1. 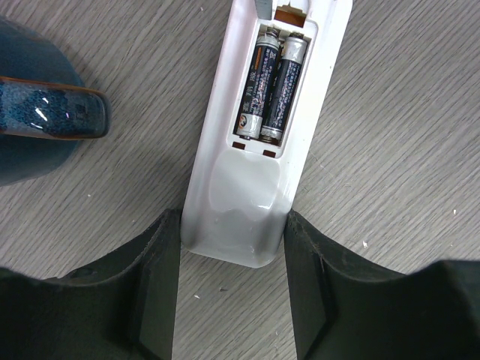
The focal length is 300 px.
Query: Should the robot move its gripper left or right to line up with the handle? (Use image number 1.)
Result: Left
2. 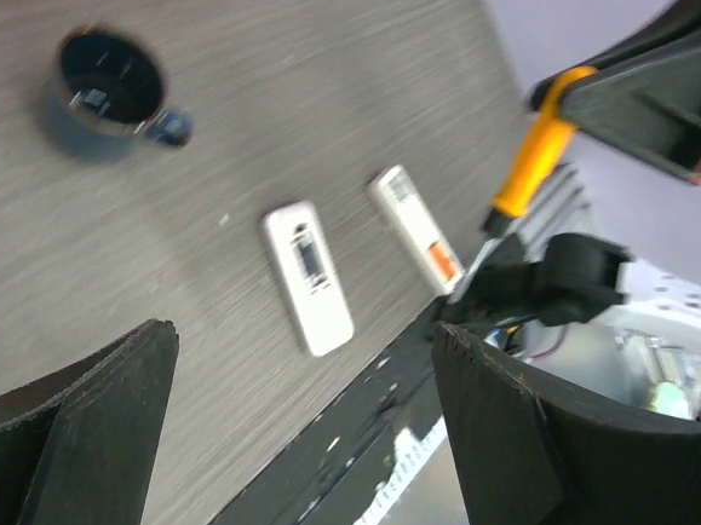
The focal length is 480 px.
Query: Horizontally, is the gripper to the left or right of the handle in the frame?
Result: Right
